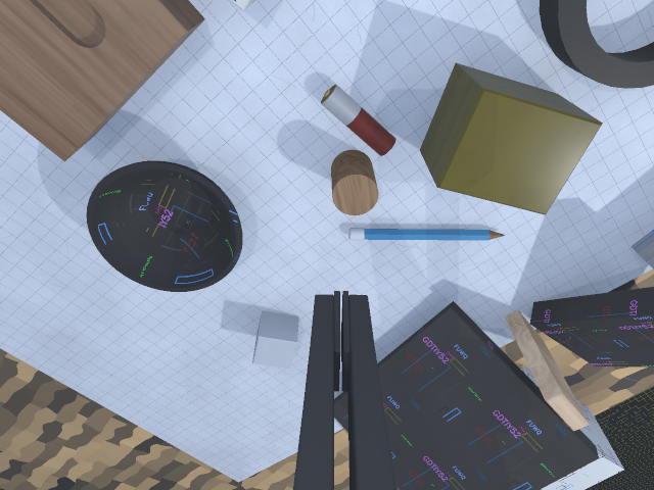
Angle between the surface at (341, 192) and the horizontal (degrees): 0
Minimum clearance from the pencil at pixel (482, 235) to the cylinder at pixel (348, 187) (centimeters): 3
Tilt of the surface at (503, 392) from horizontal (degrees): 30
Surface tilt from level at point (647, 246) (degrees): 90
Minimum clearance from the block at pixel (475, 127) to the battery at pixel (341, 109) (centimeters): 2
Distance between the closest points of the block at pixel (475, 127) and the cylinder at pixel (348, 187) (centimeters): 3
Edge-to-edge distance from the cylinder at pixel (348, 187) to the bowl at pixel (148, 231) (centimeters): 6
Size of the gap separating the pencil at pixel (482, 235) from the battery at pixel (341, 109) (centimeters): 6
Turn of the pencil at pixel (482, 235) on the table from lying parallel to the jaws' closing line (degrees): 1
